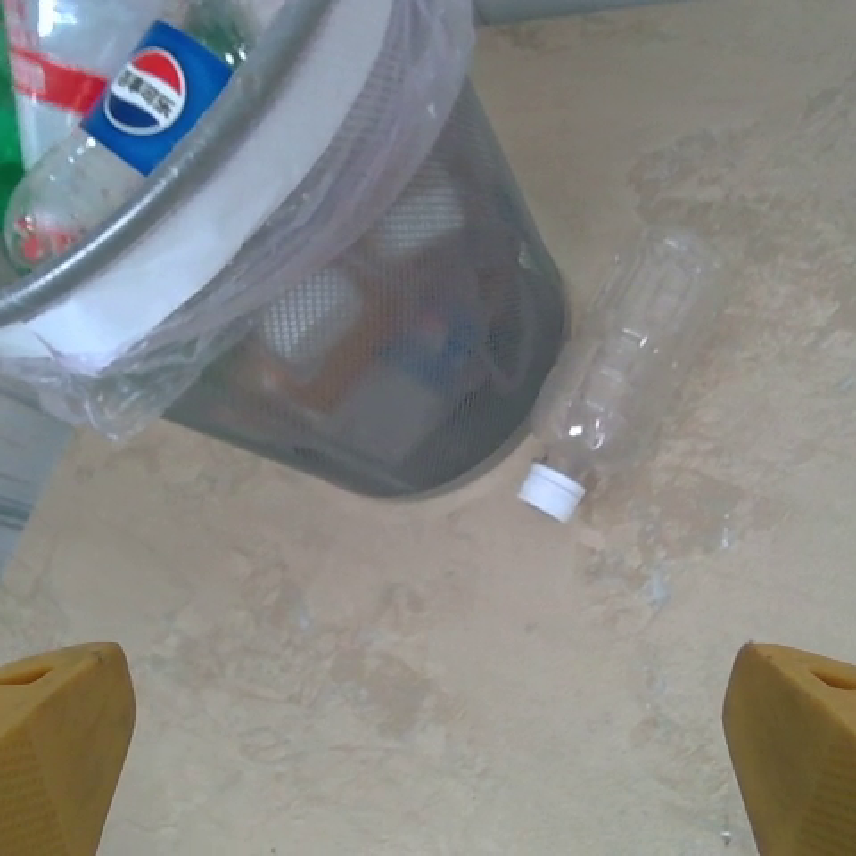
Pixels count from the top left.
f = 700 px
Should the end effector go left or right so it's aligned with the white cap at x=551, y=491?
Right.
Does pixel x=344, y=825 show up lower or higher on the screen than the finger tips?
Lower.
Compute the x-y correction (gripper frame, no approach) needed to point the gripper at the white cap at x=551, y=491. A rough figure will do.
Right 62 mm, down 120 mm.
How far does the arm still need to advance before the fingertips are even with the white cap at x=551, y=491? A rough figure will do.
237 mm.
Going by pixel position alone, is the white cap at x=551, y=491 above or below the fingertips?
Above.
